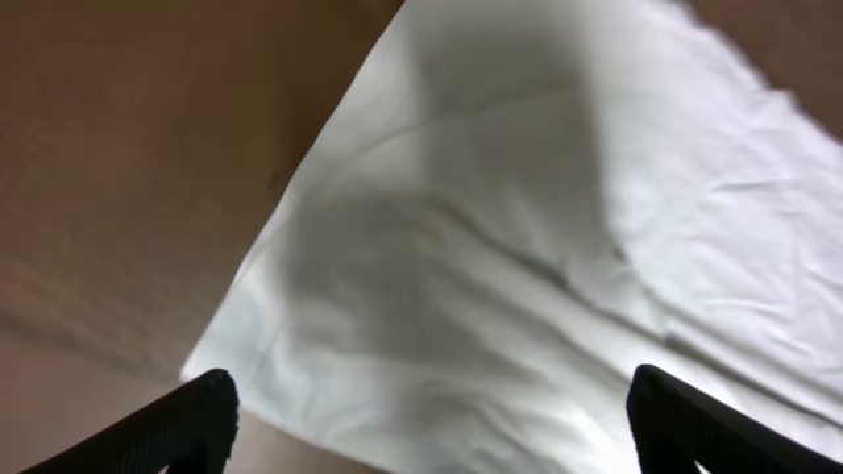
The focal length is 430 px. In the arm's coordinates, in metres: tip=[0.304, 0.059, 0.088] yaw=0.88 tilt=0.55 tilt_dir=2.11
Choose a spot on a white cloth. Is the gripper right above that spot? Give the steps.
White cloth: at (557, 217)
Where the gripper would land: (377, 325)
Gap right in the image ≈ 0.089 m
Gap up in the image ≈ 0.051 m
Image right, in the arm's axes = (cos(yaw), sin(yaw)) = (cos(0.88), sin(0.88)) = (0.637, 0.771)
Image up, in the arm's axes = (-sin(yaw), cos(yaw)) = (-0.771, 0.637)
Move = gap right * image right + gap up * image up = 0.089 * (0.637, 0.771) + 0.051 * (-0.771, 0.637) = (0.017, 0.101) m
Target = tip + move = (0.304, 0.059) + (0.017, 0.101) = (0.321, 0.160) m
Distance to move = sqrt(0.017^2 + 0.101^2) = 0.102 m
Lined up (within 0.02 m)? 0.102 >= 0.02, so no
